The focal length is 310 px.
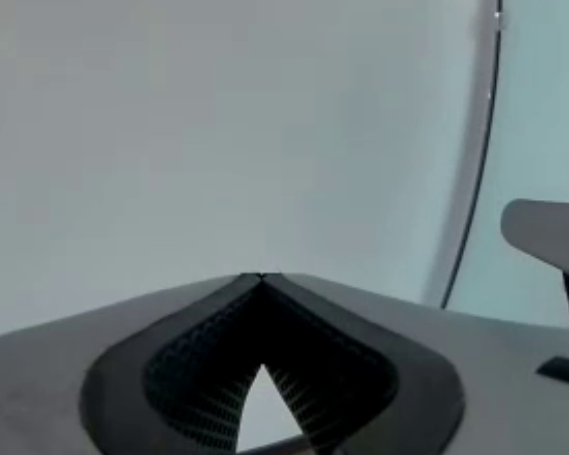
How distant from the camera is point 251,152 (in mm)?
630

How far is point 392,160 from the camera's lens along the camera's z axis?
34.99 inches

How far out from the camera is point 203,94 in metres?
0.53

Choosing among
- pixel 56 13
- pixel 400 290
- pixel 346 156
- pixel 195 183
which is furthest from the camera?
pixel 400 290

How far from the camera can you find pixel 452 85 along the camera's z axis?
973 millimetres

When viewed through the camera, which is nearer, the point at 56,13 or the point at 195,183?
the point at 56,13

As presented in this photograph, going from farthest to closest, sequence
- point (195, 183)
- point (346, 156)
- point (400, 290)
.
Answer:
point (400, 290) > point (346, 156) > point (195, 183)

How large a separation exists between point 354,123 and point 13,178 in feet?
2.46

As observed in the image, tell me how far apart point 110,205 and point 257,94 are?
1.183 feet

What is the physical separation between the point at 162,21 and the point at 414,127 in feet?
2.59

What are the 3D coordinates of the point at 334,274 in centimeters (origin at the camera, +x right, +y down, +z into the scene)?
(13.5, 12.9, 89.1)

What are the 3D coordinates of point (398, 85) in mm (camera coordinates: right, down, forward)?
(339, -389, 814)

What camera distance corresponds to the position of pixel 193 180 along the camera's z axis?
58.5 cm

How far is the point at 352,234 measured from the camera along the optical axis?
0.89m

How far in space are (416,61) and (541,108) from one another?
0.51 m

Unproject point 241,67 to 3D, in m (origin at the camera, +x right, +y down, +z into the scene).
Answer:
(-0.084, -0.311, 0.551)

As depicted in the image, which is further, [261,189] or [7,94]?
[261,189]

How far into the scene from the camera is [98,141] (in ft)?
1.52

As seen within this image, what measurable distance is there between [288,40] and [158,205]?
44.1 cm

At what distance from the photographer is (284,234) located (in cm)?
75.3

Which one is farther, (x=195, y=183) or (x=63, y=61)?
(x=195, y=183)

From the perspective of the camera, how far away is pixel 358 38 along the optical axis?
0.68m

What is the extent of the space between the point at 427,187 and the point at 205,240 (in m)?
0.77
